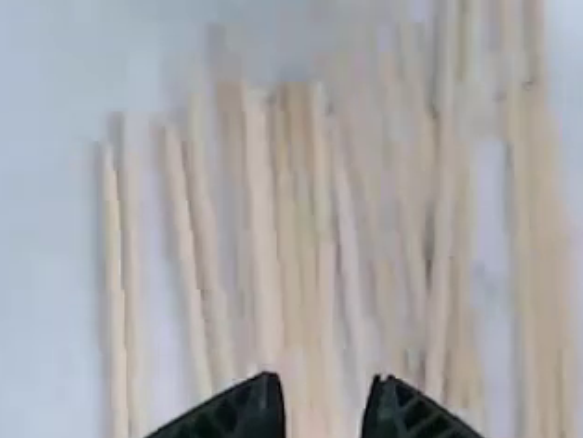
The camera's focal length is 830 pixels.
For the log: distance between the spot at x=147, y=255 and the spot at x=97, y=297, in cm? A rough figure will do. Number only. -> 2
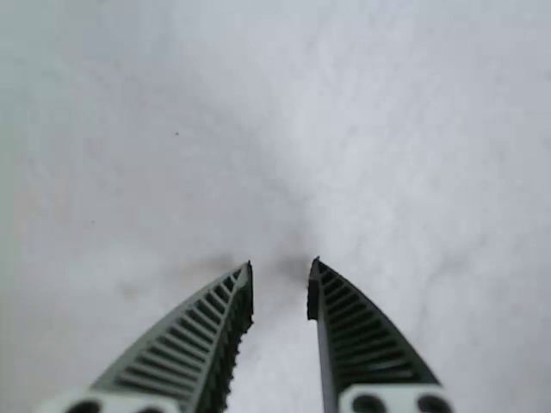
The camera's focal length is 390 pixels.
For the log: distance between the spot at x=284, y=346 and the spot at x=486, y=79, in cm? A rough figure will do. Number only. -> 11
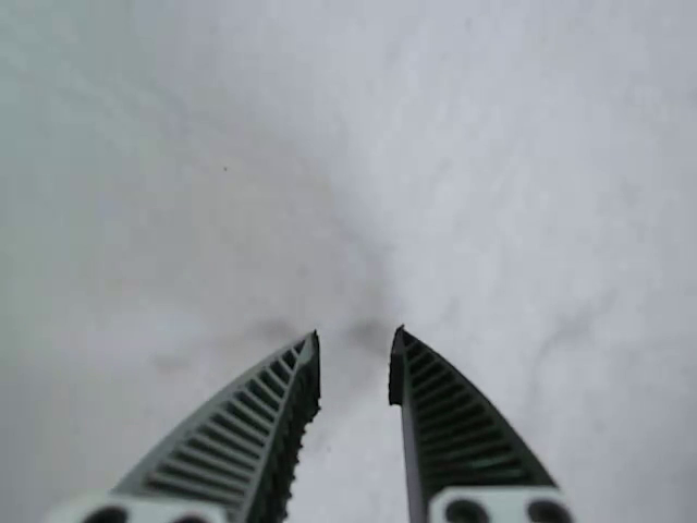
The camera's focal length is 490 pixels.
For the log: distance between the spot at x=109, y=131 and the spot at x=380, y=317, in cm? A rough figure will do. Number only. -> 8
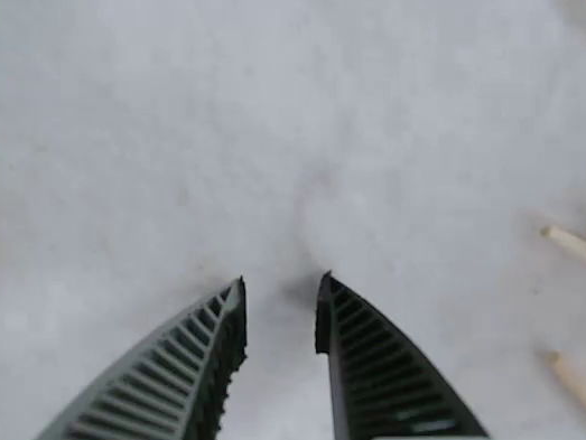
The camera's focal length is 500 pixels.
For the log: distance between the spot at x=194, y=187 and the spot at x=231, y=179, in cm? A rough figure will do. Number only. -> 1
